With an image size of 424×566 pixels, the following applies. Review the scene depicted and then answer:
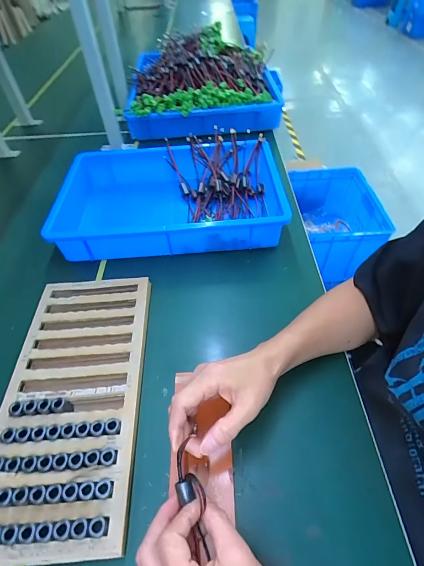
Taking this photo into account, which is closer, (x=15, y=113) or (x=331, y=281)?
(x=15, y=113)

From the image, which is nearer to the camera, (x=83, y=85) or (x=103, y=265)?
(x=103, y=265)

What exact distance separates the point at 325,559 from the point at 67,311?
0.45 meters

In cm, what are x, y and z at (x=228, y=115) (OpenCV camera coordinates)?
(4.2, -43.7, 82.1)

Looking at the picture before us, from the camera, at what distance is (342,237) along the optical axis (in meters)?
1.02

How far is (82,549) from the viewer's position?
12.24 inches

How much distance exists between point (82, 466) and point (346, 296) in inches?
15.10

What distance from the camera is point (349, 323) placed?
1.349ft

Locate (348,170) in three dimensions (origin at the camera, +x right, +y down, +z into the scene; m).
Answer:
(0.530, -0.436, 1.215)

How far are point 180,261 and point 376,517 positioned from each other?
0.45m

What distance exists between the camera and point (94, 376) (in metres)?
0.43

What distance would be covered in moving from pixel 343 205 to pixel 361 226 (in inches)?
7.27

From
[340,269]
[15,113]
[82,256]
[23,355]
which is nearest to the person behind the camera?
[23,355]

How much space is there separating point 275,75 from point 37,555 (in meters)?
2.42

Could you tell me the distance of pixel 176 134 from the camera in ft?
2.77

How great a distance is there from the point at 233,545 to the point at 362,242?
0.98m

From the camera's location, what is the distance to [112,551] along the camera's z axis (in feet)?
1.01

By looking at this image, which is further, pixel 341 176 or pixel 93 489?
pixel 341 176

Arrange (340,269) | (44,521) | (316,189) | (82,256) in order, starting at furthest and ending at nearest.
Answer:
(316,189) → (340,269) → (82,256) → (44,521)

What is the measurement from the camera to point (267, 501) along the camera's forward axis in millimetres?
350

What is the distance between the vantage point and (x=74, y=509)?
13.05 inches

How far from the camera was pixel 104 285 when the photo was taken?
525 millimetres

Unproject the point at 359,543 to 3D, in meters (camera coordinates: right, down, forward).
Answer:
(0.153, 0.271, 0.326)
